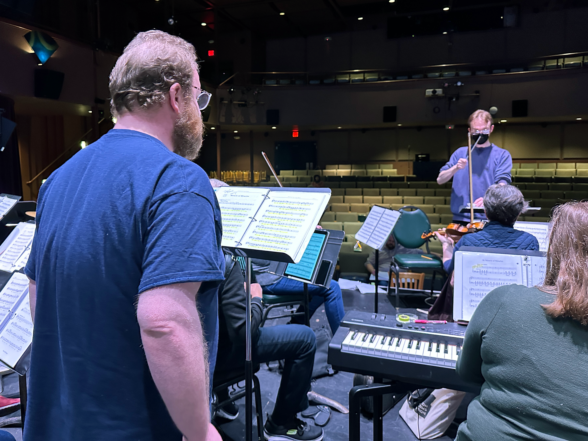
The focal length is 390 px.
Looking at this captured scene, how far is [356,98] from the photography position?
441 inches

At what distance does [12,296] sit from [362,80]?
1087 cm

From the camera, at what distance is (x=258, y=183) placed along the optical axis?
1167 centimetres

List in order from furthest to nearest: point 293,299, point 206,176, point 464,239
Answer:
point 293,299
point 464,239
point 206,176

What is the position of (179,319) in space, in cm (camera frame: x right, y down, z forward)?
(-20, 17, 68)

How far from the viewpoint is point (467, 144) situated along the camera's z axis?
10.7m

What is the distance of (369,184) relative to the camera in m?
9.74

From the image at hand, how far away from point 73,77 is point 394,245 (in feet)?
21.8

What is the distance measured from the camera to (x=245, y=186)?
1.55 meters

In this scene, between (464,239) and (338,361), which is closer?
(338,361)

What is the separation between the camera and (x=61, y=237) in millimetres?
744

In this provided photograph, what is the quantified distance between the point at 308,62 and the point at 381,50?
8.15 feet

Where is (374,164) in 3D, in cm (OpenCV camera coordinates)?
(269, -186, 1320)

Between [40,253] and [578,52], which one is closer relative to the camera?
[40,253]

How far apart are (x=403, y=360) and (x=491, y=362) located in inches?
16.0

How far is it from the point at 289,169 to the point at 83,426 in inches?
525

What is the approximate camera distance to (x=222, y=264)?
83 cm

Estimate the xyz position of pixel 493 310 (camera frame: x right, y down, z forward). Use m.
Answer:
(0.49, 0.22, 0.96)

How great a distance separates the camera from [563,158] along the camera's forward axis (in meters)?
11.7

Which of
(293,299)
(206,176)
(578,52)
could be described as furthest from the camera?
(578,52)

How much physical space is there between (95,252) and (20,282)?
1.26m

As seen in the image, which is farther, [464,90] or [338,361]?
[464,90]

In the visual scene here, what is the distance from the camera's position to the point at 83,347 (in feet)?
2.44
